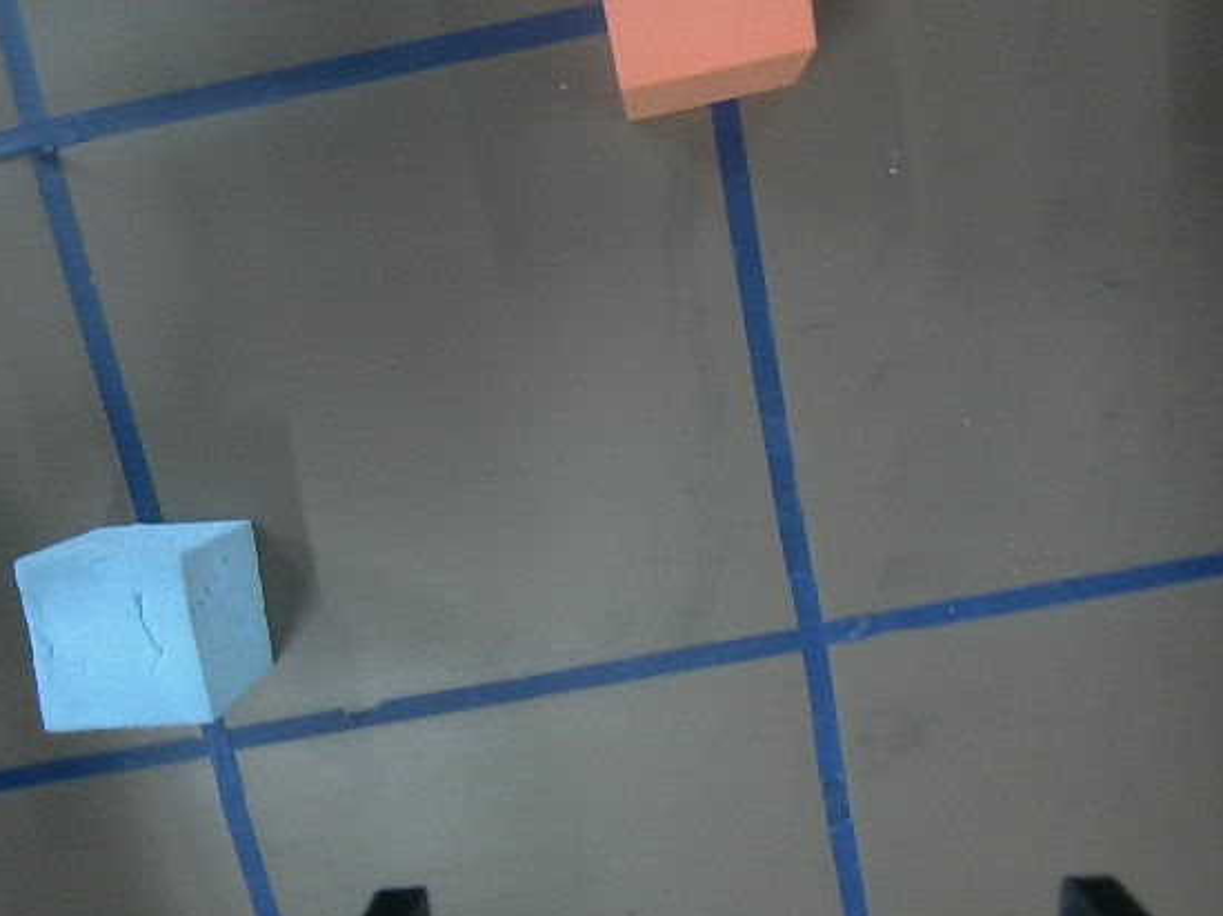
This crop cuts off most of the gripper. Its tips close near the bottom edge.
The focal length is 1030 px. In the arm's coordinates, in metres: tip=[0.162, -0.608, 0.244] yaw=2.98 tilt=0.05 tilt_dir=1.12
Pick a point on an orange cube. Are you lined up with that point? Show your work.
Orange cube: at (685, 54)
Spot straight below the gripper: (704, 580)
Gap right in the picture ≈ -0.004 m
Gap up in the picture ≈ 0.173 m
Picture right, in the arm's axes = (cos(yaw), sin(yaw)) = (cos(2.98), sin(2.98)) = (-0.987, 0.161)
Picture up, in the arm's axes = (-sin(yaw), cos(yaw)) = (-0.161, -0.987)
Move = gap right × picture right + gap up × picture up = -0.004 × (-0.987, 0.161) + 0.173 × (-0.161, -0.987) = (-0.024, -0.171) m
Target = tip + move = (0.162, -0.608) + (-0.024, -0.171) = (0.138, -0.779) m
Distance to move = √((-0.024)² + (-0.171)²) = 0.173 m
Lined up (within 0.02 m)? 0.173 ≥ 0.02, so no
